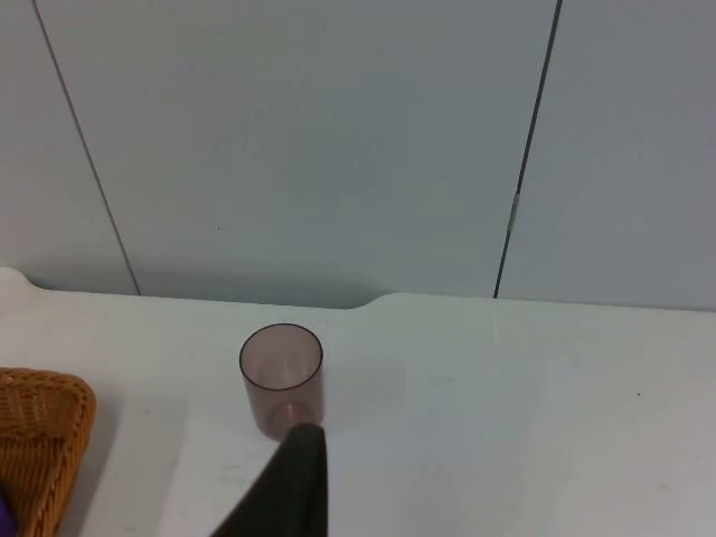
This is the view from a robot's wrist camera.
Q: Tell me the distance from the camera to the cup seen at 281,375. In metres, please.
A: 0.623 m
Q: Of the spot at 69,288 and the spot at 411,358, which is a longer way from the camera?
A: the spot at 69,288
Q: Measure the spot at 688,276 to the cup seen at 281,375, straight line. In metres, please.
A: 0.419 m
Q: Please report the distance between the lens and the spot at 688,276. In metres, please.
A: 0.692 m
Q: Compute the depth of the spot at 680,86 in camera coordinates. In metres, please.
A: 0.532 m
Q: Is it more than 0.34 m from the camera to the spot at 361,135? Yes or no?
A: yes
Q: If I'm looking through this camera, how far away is the spot at 21,71 (metres)?
A: 0.586 m
